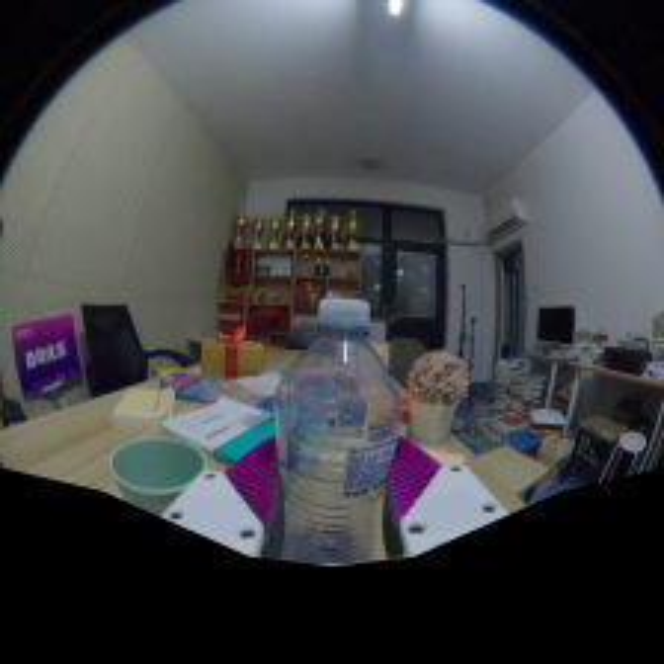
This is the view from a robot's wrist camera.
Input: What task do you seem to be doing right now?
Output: I seem to be gripping or about to grip a clear plastic bottle at a cluttered table.
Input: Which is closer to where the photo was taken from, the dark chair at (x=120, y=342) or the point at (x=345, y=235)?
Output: the dark chair at (x=120, y=342)
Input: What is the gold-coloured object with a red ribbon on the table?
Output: It looks like a gift box tied with a red bow.
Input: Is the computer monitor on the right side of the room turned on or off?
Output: Its screen is dark, so it appears to be off.
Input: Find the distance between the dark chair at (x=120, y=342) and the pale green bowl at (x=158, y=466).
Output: 1.58 meters
